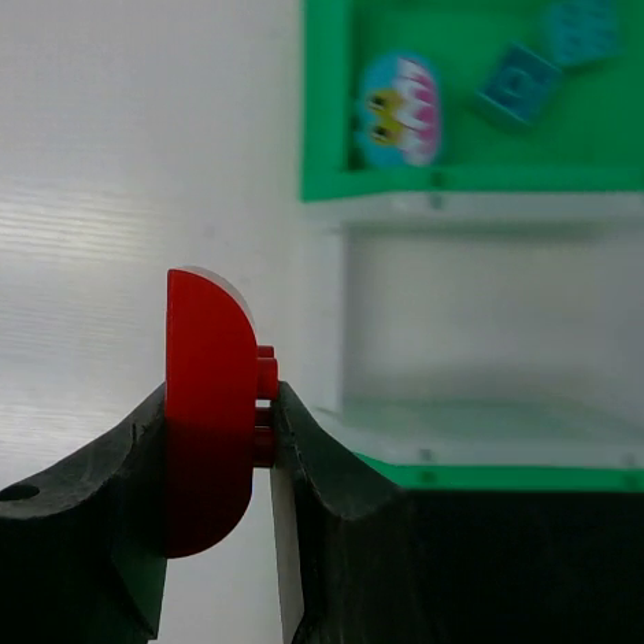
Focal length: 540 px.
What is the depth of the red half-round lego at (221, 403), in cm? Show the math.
True size ≈ 5.5 cm
Endpoints: (219, 540), (223, 282)
Size in the image = √((223 - 219)² + (540 - 282)²) = 258 px
Depth = focal length × true size / size in the image = 540 × 5.5 / 258 = 11.5 cm
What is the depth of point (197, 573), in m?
0.331
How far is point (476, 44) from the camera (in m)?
0.294
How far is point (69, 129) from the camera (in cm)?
31.4
